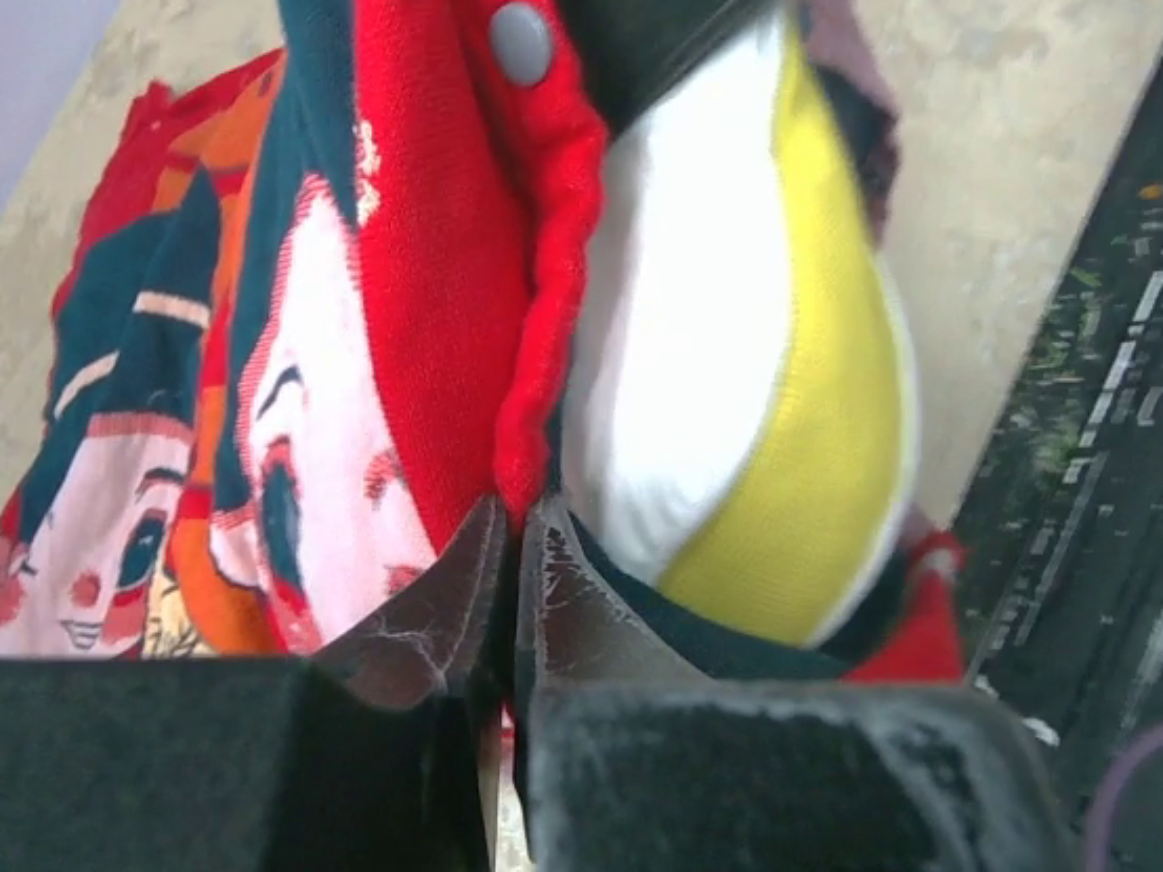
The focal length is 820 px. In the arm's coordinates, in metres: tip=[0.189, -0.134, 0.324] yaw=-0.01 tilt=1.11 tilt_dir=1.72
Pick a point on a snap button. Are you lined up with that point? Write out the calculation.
Snap button: at (521, 43)
Where the gripper would land if lowered straight down: (715, 564)
Gap right in the image ≈ 0.007 m (measured in the arm's xy plane; from this camera angle, the point appears left of the landing spot)
Gap up in the image ≈ 0.080 m
Image right, in the arm's axes = (cos(yaw), sin(yaw)) = (cos(-0.01), sin(-0.01)) = (1.000, -0.010)
Image up, in the arm's axes = (-sin(yaw), cos(yaw)) = (0.010, 1.000)
Move = gap right * image right + gap up * image up = 0.007 * (1.000, -0.010) + 0.080 * (0.010, 1.000) = (0.008, 0.080) m
New position = tip + move = (0.189, -0.134) + (0.008, 0.080) = (0.197, -0.054) m
Distance to move = sqrt(0.008^2 + 0.080^2) = 0.080 m
Lined up (within 0.02 m)? 0.080 >= 0.02, so no
